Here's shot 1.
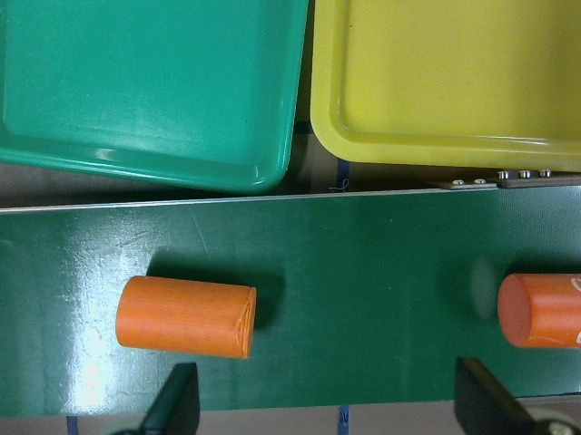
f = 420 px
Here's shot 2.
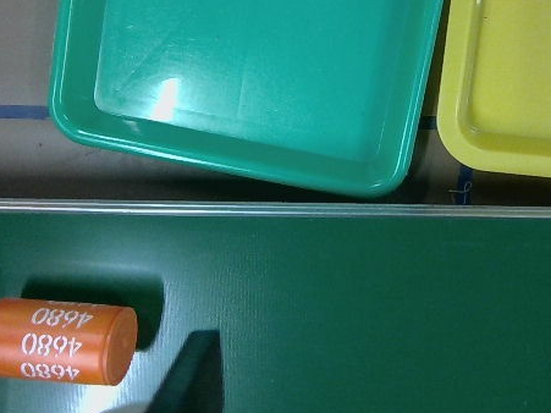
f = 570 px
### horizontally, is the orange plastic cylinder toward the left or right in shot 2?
Left

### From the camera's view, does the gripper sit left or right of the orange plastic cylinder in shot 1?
Right

